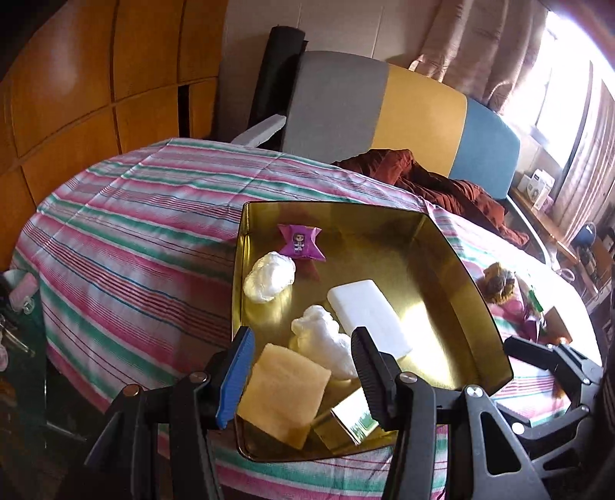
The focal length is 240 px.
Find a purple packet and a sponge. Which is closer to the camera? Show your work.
Purple packet: pixel (300, 238), depth ≈ 27.8 cm
Sponge: pixel (283, 394), depth ≈ 15.2 cm
Compare the depths: 15.2 < 27.8
Closer: sponge
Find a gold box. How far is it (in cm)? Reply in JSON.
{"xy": [394, 247], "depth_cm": 33.8}
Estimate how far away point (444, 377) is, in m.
0.210
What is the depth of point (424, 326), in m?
0.252
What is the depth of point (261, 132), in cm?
67.5
